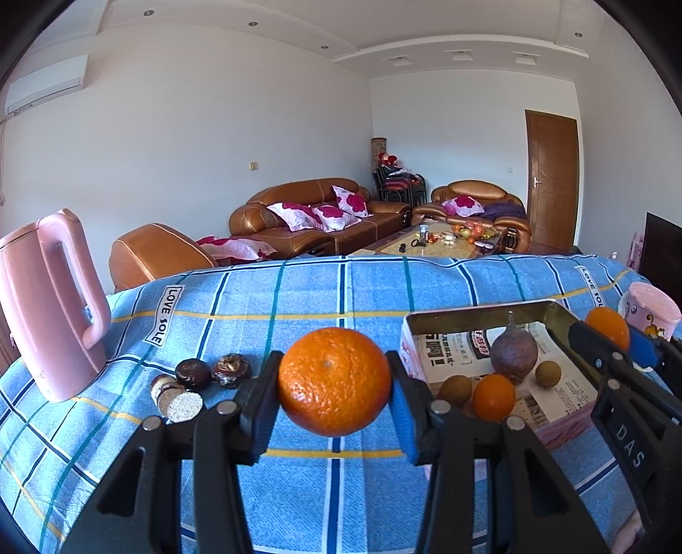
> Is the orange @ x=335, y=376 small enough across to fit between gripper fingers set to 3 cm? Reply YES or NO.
NO
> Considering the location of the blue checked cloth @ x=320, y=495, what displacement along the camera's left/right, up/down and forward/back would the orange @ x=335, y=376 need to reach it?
Left by 0.9 cm; down by 9.9 cm; forward by 3.9 cm
